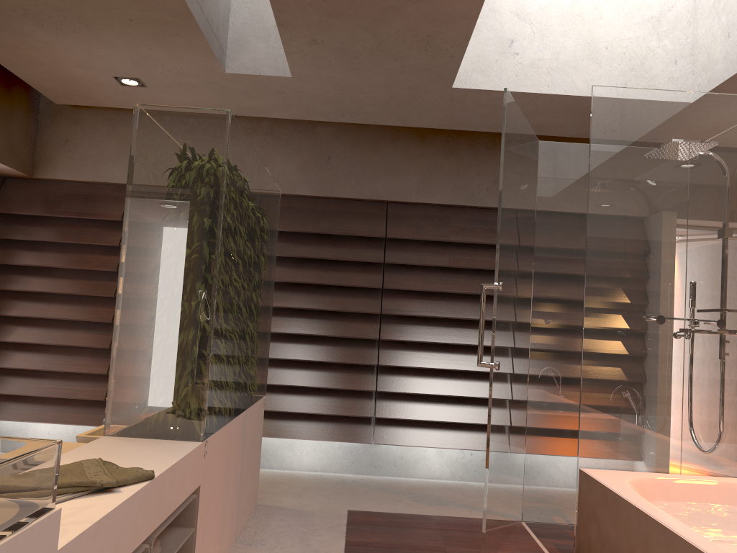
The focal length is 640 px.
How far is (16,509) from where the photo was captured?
104cm

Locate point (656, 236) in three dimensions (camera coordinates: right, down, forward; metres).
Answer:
(1.28, -0.18, 2.84)

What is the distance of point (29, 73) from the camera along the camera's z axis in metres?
4.04

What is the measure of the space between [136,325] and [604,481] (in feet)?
6.18

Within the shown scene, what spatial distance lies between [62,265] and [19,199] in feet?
2.04

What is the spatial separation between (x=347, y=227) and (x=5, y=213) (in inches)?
102

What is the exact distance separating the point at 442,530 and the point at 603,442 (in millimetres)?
1060

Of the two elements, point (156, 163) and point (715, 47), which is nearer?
point (156, 163)

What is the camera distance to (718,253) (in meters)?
2.84

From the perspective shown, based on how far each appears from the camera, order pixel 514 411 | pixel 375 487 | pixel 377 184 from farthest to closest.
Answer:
pixel 377 184 > pixel 375 487 > pixel 514 411

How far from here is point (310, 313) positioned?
15.7 ft

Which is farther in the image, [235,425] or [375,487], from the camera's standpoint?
[375,487]

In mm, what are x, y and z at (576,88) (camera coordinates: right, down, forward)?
(1245, -1129, 3827)

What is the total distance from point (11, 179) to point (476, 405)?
3926 mm

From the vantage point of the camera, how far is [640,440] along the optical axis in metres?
2.77

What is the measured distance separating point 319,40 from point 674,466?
2.64m

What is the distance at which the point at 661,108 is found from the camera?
288 cm

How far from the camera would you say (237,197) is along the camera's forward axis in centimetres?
255

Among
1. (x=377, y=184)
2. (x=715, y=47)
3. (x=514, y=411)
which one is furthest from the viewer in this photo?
(x=377, y=184)

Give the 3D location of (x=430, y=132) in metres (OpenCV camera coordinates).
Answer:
(0.48, -1.10, 4.88)

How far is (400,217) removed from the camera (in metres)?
4.84

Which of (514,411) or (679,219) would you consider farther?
(514,411)

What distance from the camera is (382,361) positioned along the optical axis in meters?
4.68
